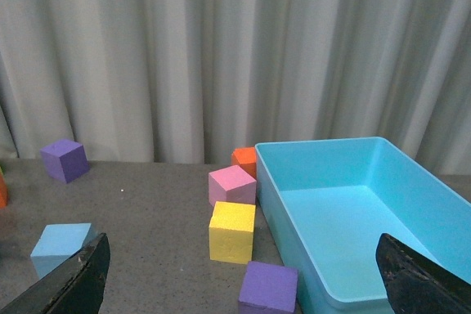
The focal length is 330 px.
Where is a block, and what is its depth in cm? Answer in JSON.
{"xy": [268, 291], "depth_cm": 34.5}
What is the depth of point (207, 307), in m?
0.400
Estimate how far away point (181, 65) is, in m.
0.614
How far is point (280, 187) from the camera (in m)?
0.612
